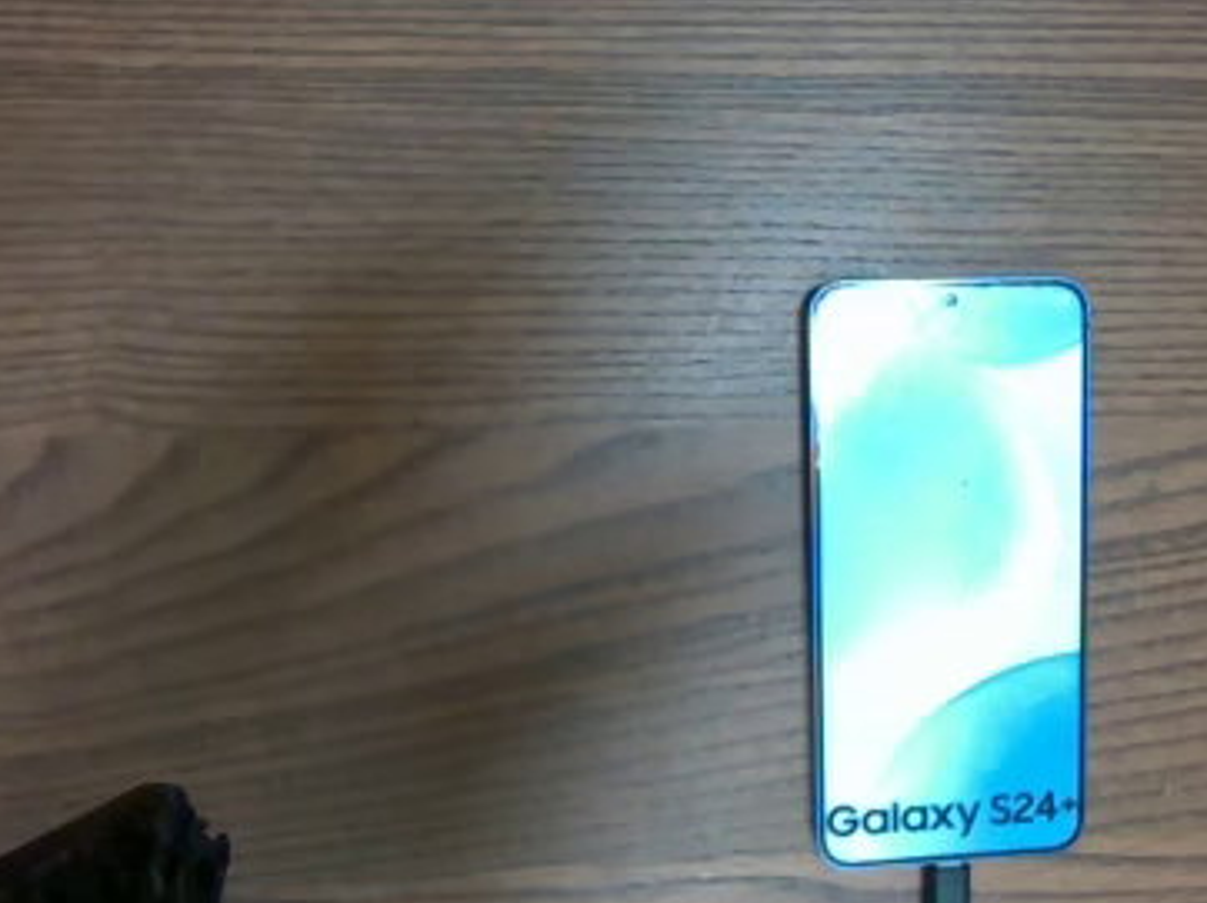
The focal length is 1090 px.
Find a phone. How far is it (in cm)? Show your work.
Pixel: (945, 358)
Edges: (948, 281), (948, 858)
Size in pixels = 858 - 281 = 577 px
Actual size ≈ 15.7 cm
Depth = focal length · actual size / size in pixels = 1090 · 15.7 / 577 = 29.7 cm
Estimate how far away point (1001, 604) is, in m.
0.293
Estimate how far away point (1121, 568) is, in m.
0.305
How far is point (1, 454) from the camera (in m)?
0.267
